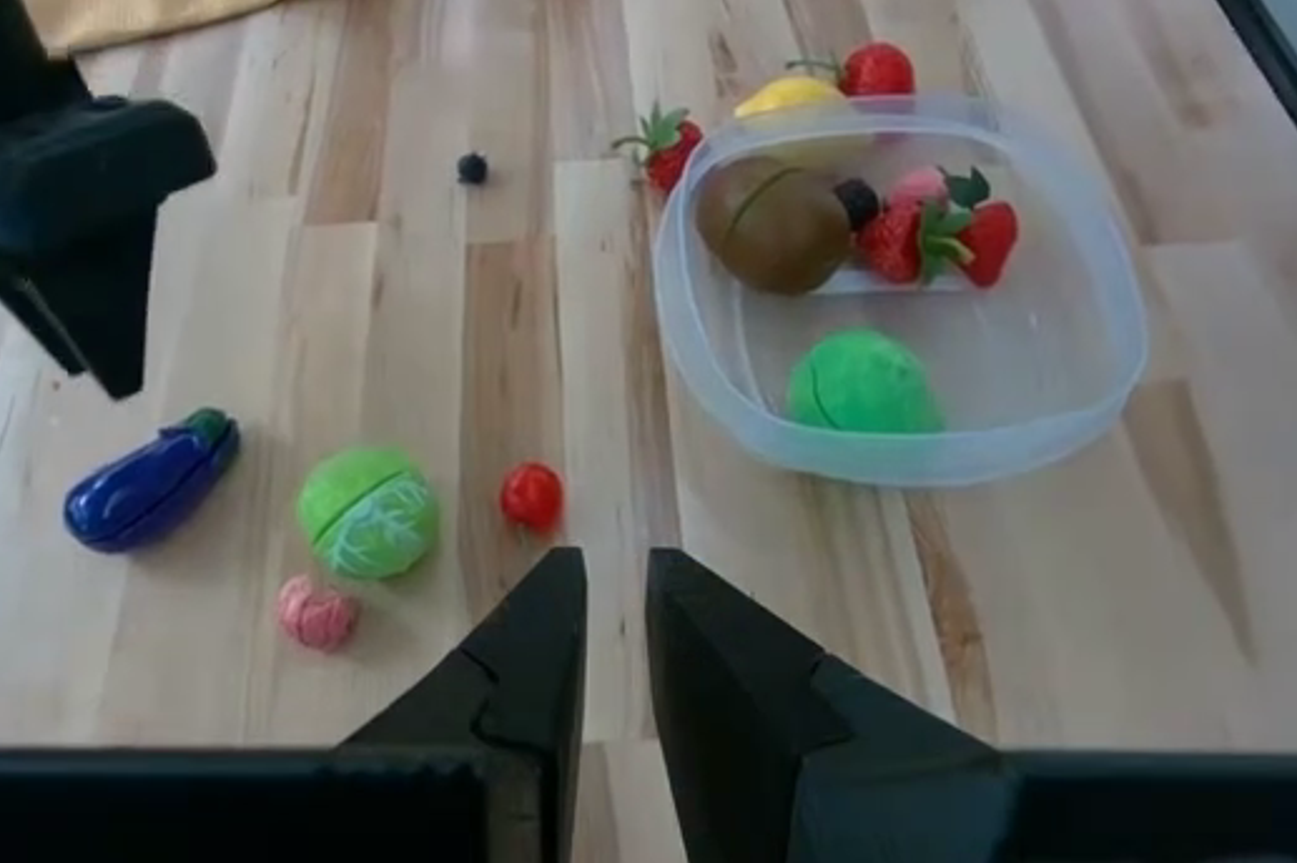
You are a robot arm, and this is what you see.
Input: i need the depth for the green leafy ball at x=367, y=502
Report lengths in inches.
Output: The depth is 11.5 in.
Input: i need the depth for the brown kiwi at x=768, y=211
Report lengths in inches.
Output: The depth is 13.3 in.
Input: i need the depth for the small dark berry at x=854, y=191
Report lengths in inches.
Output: The depth is 13.8 in.
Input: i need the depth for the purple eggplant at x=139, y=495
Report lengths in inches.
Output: The depth is 12.3 in.
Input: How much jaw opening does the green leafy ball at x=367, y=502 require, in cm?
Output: It measures about 4.7 cm.
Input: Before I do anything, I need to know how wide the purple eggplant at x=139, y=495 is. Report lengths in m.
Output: Around 0.033 m across.
